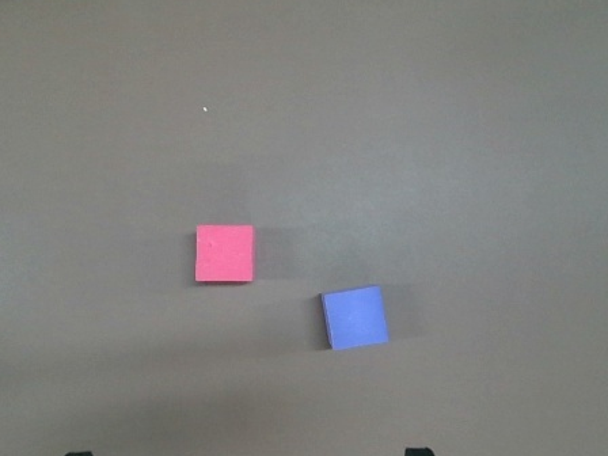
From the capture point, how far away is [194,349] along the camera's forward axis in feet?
1.963

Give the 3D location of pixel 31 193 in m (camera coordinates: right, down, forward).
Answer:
(-0.319, -0.040, 0.606)

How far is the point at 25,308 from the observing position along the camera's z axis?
59.5 cm

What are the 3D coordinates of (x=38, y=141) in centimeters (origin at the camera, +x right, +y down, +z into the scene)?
(-31.1, -10.1, 61.1)

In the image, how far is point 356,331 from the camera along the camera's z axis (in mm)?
548

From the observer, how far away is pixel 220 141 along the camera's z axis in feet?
2.030

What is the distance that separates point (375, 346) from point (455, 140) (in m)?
0.259

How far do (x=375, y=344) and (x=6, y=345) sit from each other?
0.432 m

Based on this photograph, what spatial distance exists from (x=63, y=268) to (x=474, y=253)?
1.576 ft

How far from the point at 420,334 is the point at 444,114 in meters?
0.259

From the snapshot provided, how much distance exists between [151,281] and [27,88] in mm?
270

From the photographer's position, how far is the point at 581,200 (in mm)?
628

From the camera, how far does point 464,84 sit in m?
0.634

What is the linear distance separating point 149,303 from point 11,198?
8.03 inches

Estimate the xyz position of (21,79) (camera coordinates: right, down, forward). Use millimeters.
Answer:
(-333, -174, 617)

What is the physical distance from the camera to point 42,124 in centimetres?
61.3

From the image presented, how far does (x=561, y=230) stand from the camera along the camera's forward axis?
0.624 metres

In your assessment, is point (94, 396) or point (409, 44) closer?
point (94, 396)

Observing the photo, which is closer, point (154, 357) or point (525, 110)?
point (154, 357)

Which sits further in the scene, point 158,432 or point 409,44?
point 409,44

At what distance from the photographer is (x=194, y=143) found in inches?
24.31
